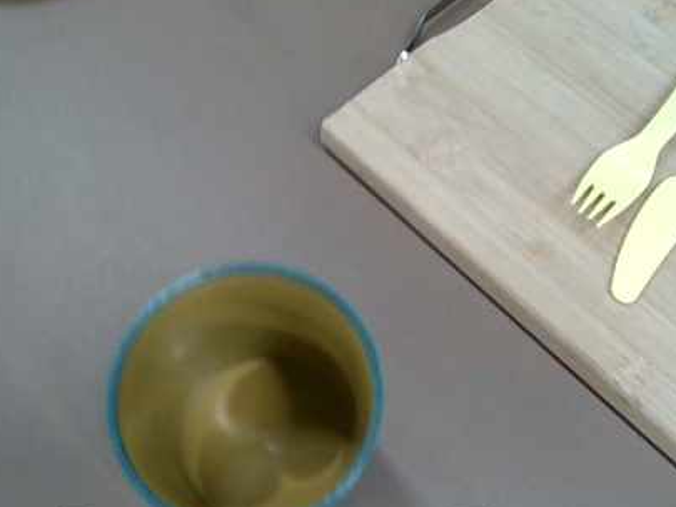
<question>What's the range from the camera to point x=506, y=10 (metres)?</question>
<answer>about 0.365 m</answer>
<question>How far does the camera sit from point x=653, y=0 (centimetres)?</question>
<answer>about 37.1 cm</answer>
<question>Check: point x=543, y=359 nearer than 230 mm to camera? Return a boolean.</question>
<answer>false</answer>
